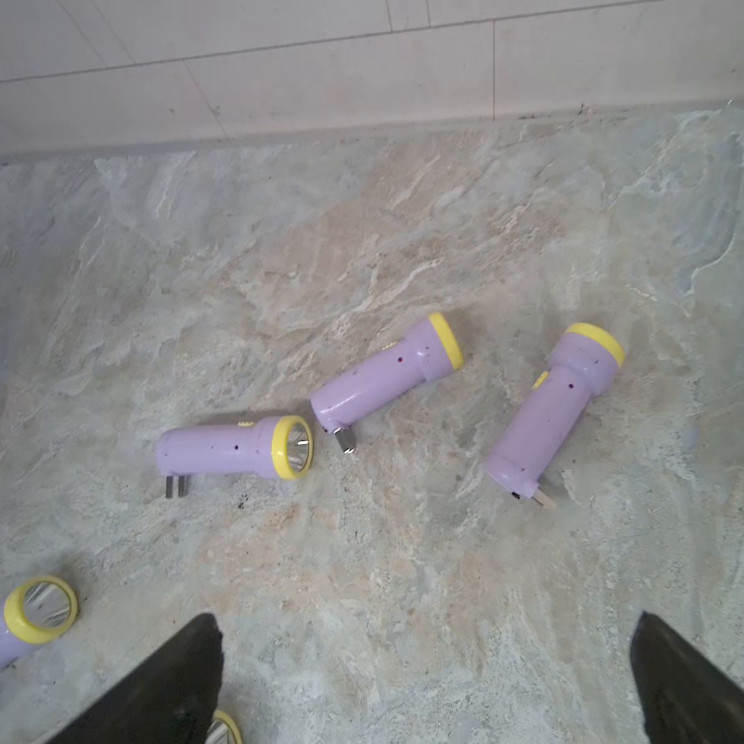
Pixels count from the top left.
Would you need to slide right to line up with the lavender flashlight located at (584, 360)?

Yes

From where this photo was taken, how far away is the lavender flashlight located at (584, 360), in cm? A rough figure will do.

29 cm

how far forward must the claw go to be level with the purple flashlight located at (266, 447)
Give it in cm. A rough figure will do.

20 cm

My fingers vs the purple flashlight located at (266, 447): how far apart, left to right, in cm? A rough figure will do.

12 cm to the left

